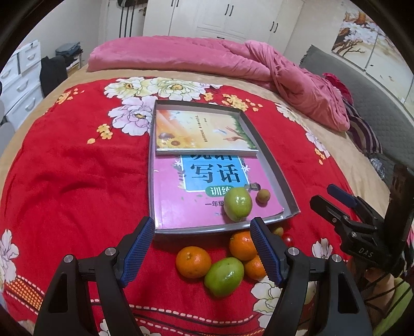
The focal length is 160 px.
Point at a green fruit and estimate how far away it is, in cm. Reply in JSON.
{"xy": [237, 204], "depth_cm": 20.3}
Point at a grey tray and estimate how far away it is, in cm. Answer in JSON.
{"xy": [272, 165], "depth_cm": 29.5}
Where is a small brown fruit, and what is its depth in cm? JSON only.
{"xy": [263, 195], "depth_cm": 24.5}
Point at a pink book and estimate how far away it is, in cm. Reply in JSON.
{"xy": [179, 199], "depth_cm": 22.6}
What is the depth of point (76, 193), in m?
0.19
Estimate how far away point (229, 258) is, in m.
0.18
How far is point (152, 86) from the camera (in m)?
0.40
